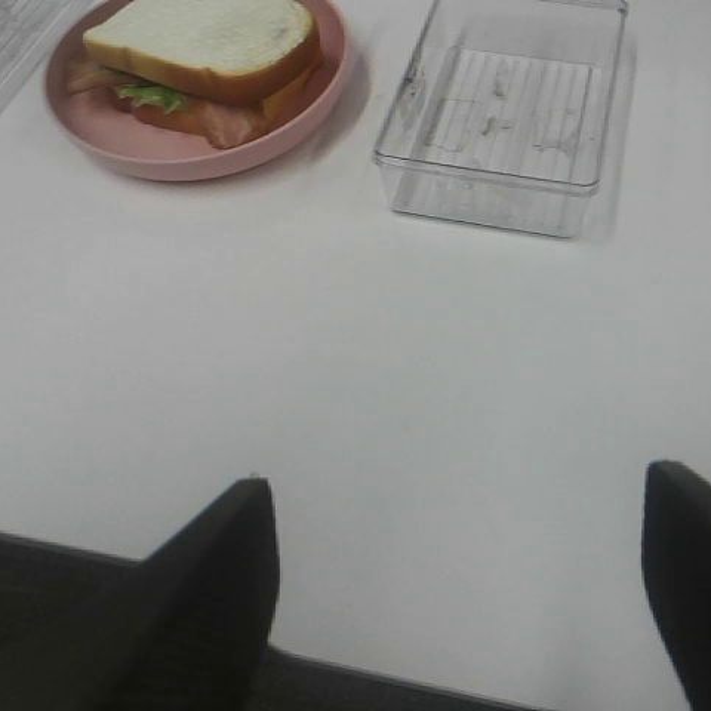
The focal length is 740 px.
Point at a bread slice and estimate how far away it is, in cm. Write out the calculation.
Pixel: (219, 51)
Edge pixels: (88, 52), (319, 52)
Size in pixels = 319 - 88 = 231 px
Real size ≈ 14.8 cm
Distance from the camera = focal length * real size / size in pixels = 740 * 14.8 / 231 = 47.4 cm
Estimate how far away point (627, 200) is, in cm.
46.1
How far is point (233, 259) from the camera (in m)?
0.44
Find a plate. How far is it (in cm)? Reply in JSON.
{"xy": [138, 148], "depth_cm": 48.2}
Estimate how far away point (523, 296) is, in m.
0.42
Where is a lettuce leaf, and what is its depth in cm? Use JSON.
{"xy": [154, 95], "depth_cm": 47.9}
